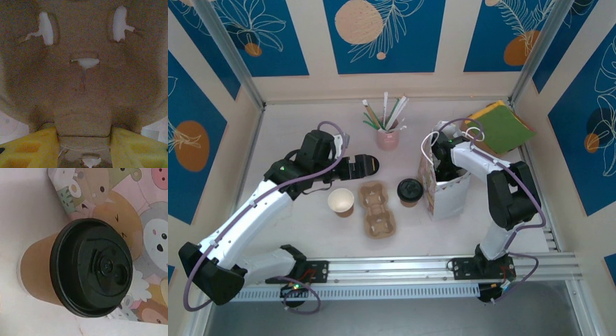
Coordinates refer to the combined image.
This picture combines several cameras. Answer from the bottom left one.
### What's the depth of the spot at pixel column 44, row 331 in this frame?
~37.2 cm.

### Checking: how far is the spot at pixel column 13, row 224 from my camera right now?
~35.8 cm.

### What depth does the camera see the spot at pixel column 147, row 276 at?
~35.1 cm.

